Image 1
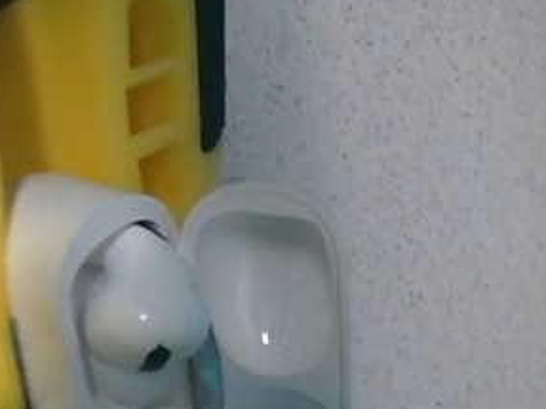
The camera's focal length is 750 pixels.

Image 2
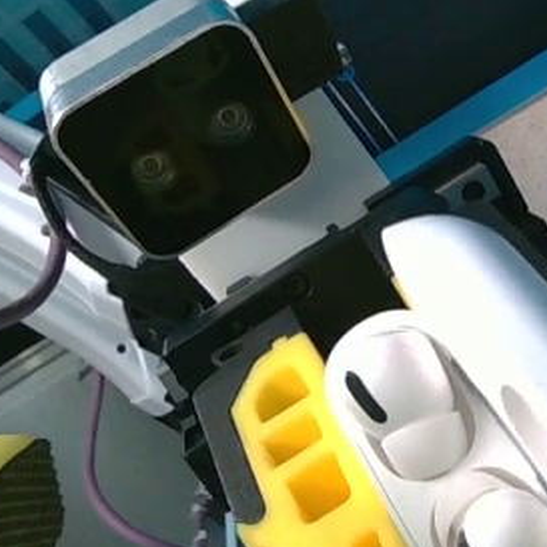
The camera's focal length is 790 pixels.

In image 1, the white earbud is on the left.
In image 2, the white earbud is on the right.
